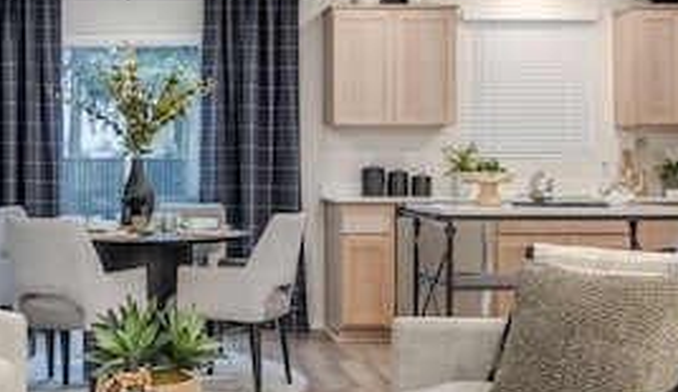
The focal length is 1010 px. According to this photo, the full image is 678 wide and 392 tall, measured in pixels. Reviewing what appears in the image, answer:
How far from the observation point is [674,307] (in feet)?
9.12

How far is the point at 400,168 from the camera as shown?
752 centimetres

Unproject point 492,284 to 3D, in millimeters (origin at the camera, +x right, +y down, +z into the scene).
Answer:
(821, 481, 5814)

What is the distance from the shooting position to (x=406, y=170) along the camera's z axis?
750 centimetres

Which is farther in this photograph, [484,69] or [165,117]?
[484,69]

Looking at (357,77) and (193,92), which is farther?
(357,77)

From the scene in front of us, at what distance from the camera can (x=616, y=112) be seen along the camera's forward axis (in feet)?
25.2

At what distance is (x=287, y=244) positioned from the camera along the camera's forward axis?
509cm

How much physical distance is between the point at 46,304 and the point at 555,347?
2.71 m

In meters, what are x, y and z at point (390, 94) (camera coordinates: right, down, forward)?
(0.35, -0.71, 7.21)

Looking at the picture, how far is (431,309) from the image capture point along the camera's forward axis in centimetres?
677

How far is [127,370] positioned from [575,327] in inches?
48.0

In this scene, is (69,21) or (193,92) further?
(69,21)

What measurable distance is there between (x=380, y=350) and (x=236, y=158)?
1711 mm

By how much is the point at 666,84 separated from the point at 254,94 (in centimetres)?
288

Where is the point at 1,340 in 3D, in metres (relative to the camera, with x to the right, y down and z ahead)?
(-1.20, 0.52, 3.50)

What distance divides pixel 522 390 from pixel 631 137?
5.34m

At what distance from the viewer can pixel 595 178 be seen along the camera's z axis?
7772 mm

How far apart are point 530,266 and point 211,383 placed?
2555 mm

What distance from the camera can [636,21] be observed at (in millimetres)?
7469

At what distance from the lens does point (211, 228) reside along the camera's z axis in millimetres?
5569
